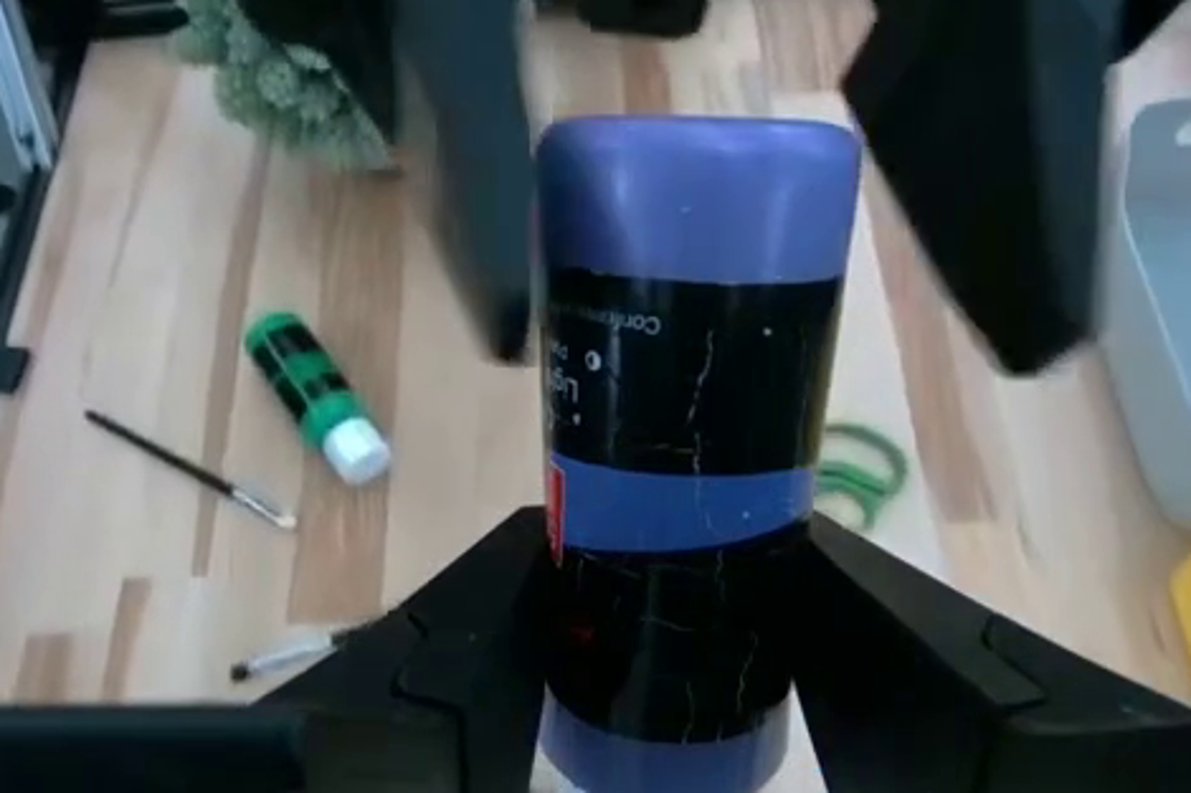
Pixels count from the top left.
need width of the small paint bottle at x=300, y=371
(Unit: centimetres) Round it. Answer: About 3cm.
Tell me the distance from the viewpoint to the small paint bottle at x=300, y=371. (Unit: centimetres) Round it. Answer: Roughly 41cm.
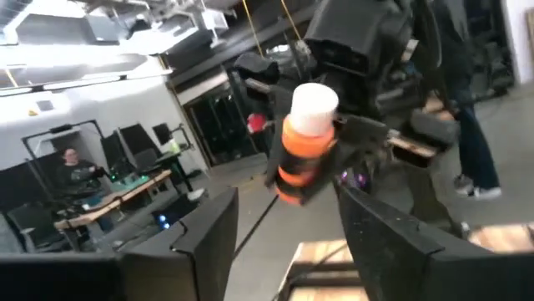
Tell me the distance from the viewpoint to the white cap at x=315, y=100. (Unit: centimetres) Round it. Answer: Roughly 15cm.
